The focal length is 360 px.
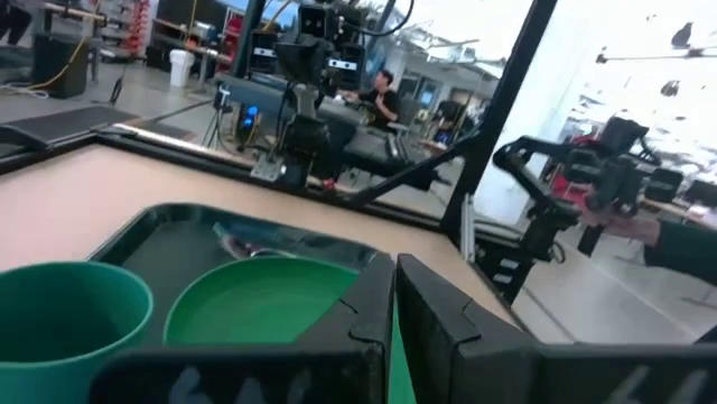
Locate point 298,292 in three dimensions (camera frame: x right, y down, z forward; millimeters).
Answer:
(-71, 97, 408)

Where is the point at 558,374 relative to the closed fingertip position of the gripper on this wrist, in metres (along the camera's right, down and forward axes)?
(0.009, -0.003, -0.074)

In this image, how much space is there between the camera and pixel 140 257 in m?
0.39

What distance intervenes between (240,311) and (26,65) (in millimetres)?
4234

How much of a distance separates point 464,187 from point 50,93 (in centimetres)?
399.1

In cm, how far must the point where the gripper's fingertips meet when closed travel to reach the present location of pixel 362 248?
45.8

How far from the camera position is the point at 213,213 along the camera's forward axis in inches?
20.06

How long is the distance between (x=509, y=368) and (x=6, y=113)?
368.7 centimetres

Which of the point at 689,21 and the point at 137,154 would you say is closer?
the point at 137,154

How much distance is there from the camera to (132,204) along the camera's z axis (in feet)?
1.61

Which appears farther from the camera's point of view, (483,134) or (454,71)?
(454,71)

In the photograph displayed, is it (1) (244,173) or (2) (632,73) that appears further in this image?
(2) (632,73)

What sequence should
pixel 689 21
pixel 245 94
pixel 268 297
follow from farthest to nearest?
pixel 689 21 → pixel 245 94 → pixel 268 297

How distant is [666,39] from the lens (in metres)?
3.36

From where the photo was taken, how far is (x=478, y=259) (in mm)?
820

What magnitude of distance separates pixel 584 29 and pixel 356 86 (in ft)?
13.11

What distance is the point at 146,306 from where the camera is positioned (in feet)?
0.66

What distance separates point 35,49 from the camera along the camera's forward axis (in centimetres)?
308.4

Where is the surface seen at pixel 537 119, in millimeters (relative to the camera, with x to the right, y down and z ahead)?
(1849, -904, 3804)

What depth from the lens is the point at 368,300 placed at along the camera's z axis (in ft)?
0.24

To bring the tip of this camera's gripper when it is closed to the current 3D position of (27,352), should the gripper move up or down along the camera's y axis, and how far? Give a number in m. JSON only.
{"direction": "down", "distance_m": 0.061}

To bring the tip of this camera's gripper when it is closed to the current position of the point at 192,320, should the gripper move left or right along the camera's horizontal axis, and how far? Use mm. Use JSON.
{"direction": "left", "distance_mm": 155}

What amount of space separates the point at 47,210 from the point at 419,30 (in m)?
4.23

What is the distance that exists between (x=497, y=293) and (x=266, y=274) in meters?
0.41

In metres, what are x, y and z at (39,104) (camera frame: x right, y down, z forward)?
(-2.648, -0.825, 2.951)

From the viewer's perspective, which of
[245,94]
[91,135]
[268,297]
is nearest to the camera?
[268,297]

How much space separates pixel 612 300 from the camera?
2618 millimetres
